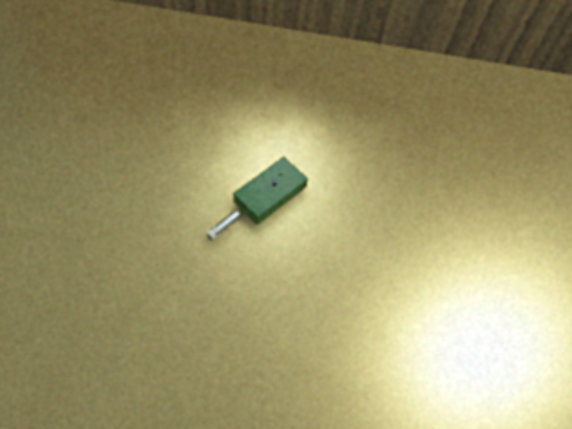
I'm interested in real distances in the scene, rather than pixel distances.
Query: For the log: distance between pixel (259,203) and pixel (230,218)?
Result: Approx. 1.7 inches.
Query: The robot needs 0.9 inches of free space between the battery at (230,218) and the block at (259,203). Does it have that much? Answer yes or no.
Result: No.
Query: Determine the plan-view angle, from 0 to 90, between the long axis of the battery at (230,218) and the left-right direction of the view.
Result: Approx. 46 deg.
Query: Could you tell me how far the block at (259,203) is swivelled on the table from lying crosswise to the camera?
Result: Approx. 44 deg.
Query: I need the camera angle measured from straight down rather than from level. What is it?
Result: Approx. 31 deg.
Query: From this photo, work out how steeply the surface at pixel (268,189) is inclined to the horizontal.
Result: Approx. 2 deg.
